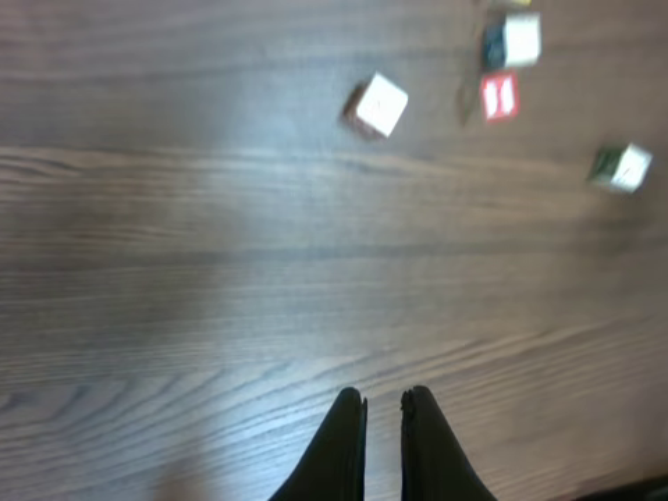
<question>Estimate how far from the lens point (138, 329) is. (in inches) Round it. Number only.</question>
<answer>13</answer>
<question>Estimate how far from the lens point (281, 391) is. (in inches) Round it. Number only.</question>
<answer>14</answer>
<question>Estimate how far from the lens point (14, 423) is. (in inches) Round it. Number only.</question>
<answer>13</answer>
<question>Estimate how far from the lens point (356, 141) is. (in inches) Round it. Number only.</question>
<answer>14</answer>
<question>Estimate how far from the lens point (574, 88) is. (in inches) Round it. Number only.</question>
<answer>15</answer>
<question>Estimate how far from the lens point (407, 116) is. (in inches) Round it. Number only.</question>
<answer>14</answer>
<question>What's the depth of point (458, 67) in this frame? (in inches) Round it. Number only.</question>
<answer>14</answer>
